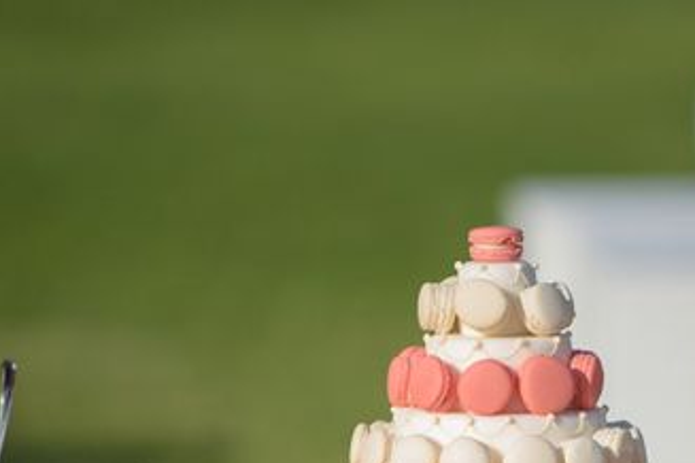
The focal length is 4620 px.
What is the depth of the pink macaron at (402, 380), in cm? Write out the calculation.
Endpoints: (411, 346), (392, 407)
Actual size ≈ 7.1 cm
Size in pixels = √((411 - 392)² + (407 - 346)²) = 64 px
Depth = focal length · actual size / size in pixels = 4620 · 7.1 / 64 = 512.5 cm
